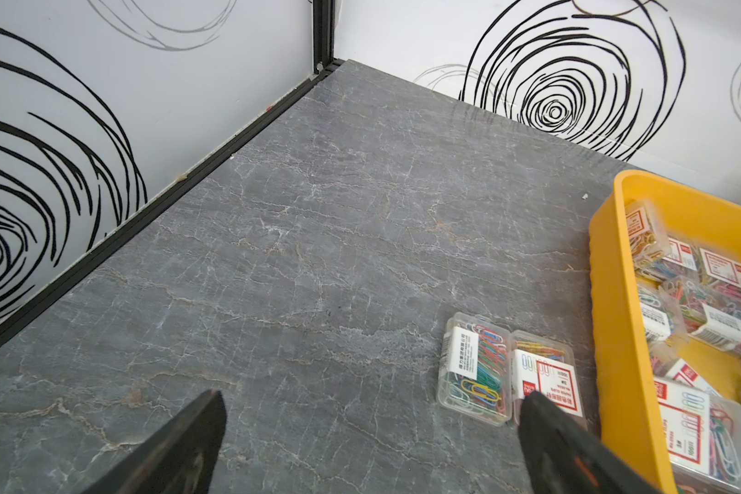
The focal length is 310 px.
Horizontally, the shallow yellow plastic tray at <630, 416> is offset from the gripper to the right.
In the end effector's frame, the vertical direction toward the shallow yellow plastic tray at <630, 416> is down.
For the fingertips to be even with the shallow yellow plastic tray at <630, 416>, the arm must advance 66 mm.
